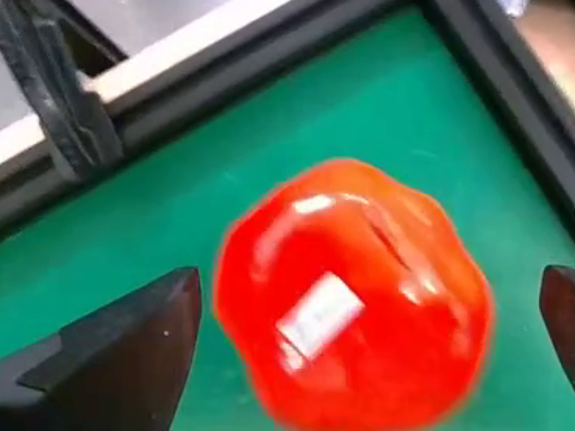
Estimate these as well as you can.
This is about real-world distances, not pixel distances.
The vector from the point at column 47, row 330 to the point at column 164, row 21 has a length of 13 centimeters.
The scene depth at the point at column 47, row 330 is 21 centimeters.
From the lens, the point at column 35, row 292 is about 21 centimeters away.
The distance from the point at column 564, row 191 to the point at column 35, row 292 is 20 centimeters.
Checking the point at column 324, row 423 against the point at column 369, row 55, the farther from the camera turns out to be the point at column 369, row 55.
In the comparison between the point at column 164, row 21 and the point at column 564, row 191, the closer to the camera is the point at column 564, row 191.
